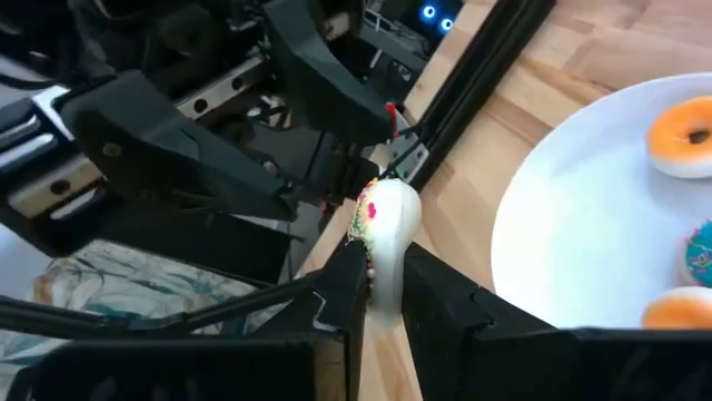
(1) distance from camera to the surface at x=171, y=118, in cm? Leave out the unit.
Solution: 12.9
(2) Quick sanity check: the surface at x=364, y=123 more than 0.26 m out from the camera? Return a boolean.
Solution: false
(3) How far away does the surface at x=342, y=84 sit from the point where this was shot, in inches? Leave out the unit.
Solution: 5.6
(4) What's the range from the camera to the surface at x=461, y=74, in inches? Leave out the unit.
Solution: 17.2
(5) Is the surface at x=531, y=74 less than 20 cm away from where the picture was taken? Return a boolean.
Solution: false
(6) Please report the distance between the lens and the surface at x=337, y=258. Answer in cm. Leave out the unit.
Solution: 9.1
